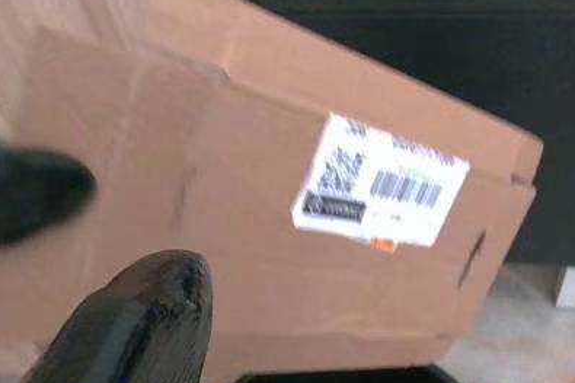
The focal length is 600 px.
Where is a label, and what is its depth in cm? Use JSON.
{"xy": [377, 187], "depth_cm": 25.9}
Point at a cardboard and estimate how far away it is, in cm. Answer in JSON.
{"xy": [195, 125], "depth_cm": 19.2}
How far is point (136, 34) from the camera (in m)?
0.174
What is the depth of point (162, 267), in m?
0.087
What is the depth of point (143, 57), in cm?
17.5
